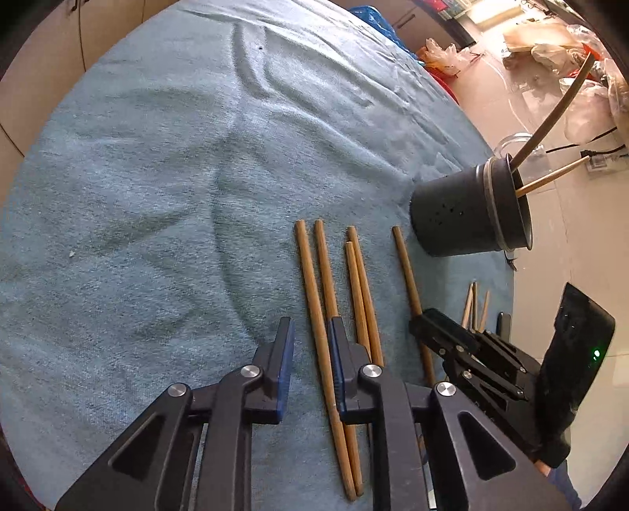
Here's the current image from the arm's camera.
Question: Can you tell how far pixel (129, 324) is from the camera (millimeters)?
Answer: 91 mm.

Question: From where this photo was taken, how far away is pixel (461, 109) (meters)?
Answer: 0.369 m.

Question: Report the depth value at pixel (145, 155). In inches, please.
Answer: 4.0 in.

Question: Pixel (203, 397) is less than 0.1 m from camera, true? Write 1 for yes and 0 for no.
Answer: 1

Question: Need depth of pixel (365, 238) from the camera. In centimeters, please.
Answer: 17.3 cm.

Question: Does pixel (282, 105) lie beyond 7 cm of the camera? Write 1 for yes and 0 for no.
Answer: 1

